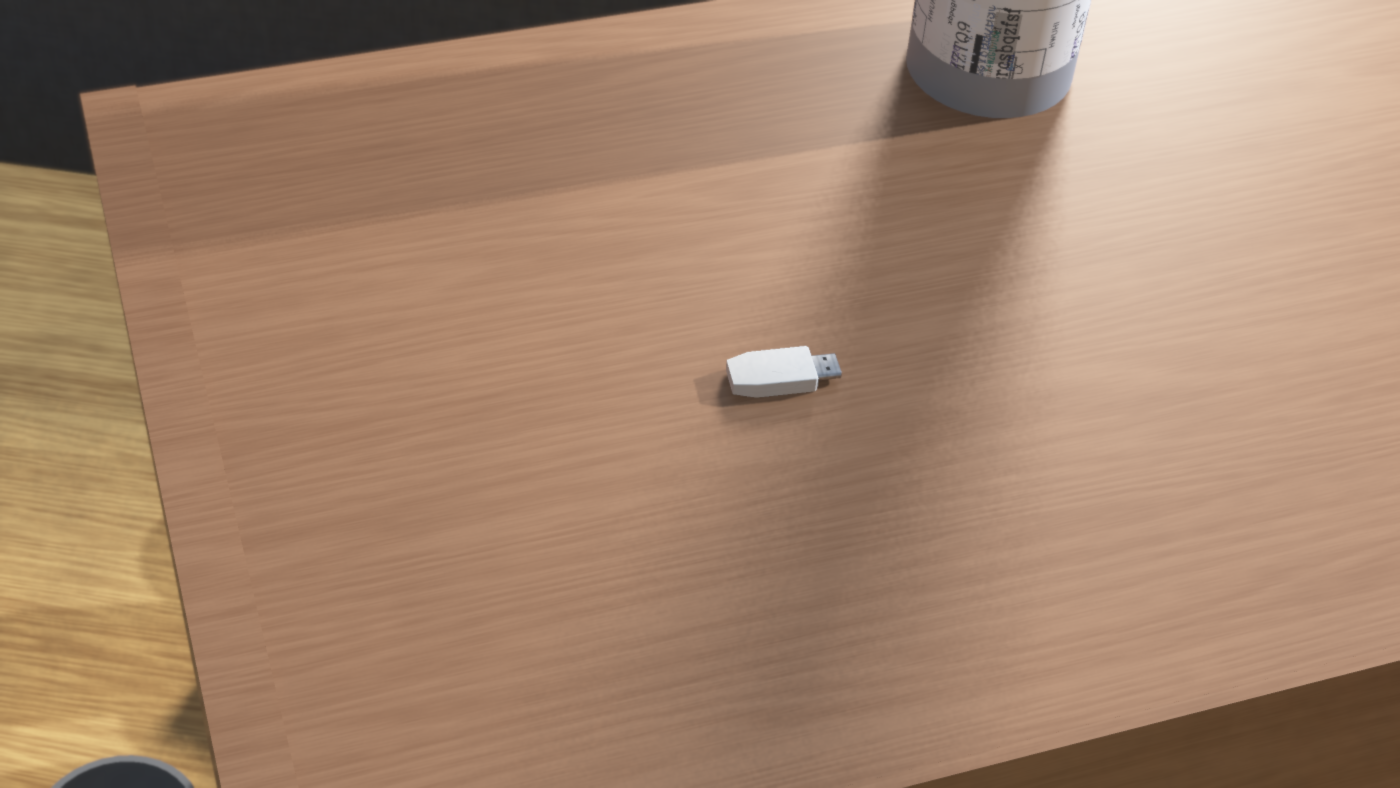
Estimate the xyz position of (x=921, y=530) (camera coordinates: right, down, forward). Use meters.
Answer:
(0.055, 0.034, 0.526)

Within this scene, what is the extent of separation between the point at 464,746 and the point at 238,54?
3.118ft

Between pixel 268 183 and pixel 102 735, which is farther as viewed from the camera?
pixel 102 735

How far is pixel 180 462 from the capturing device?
0.527 m

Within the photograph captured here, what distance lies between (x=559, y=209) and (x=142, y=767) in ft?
1.273

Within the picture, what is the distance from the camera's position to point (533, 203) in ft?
1.975

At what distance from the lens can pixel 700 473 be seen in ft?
1.755

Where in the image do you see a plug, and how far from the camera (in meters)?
[780, 371], 0.554 meters

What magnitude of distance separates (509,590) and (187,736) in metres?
0.549

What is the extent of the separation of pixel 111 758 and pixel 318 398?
38.3cm

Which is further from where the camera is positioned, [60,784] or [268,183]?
[60,784]

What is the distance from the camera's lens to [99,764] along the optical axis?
34.12 inches

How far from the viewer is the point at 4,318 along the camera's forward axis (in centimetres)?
118.9

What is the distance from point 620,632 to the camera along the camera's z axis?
499mm

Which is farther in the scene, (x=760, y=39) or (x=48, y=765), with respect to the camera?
(x=48, y=765)

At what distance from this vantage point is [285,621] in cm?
49.6

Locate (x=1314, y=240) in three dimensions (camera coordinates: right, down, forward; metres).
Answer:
(0.177, -0.044, 0.610)

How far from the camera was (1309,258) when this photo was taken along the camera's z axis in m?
0.604
